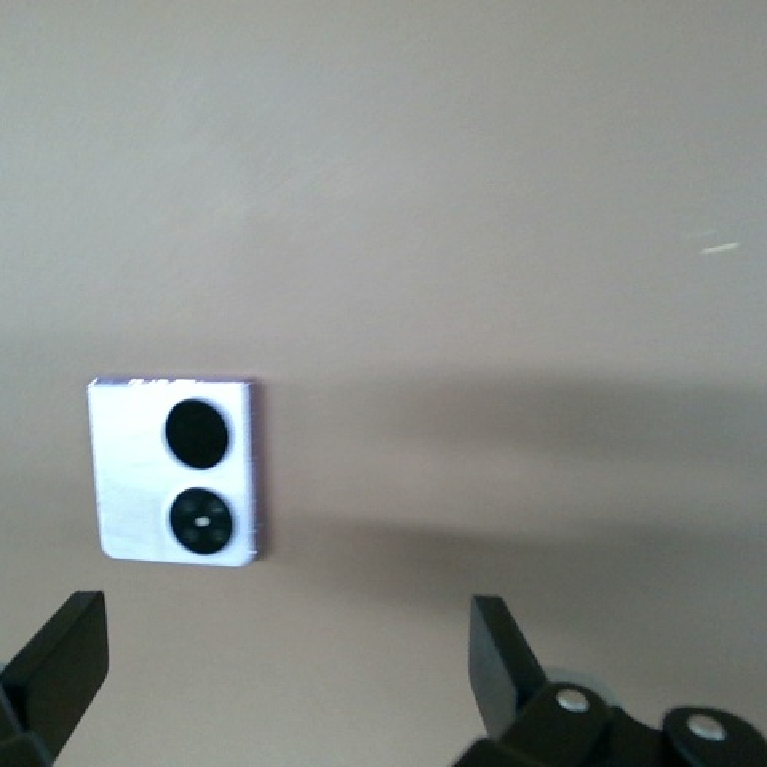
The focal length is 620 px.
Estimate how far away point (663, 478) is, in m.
0.260
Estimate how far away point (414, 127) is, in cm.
25.5
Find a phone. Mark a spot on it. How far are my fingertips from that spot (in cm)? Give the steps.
Where the fingertips would meet: at (294, 611), depth ≈ 16.4 cm
Phone: at (173, 470), depth ≈ 28.3 cm
Forward = object depth − fingertip depth = 28.3 − 16.4 = 11.9 cm
Right of the fingertips ≈ -6.3 cm
Down from the fingertips ≈ -2.1 cm
Straight-line distance = √(forward² + right² + down²) = √(11.9² + (-6.3)² + (-2.1)²) = 13.6 cm
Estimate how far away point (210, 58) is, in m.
0.264
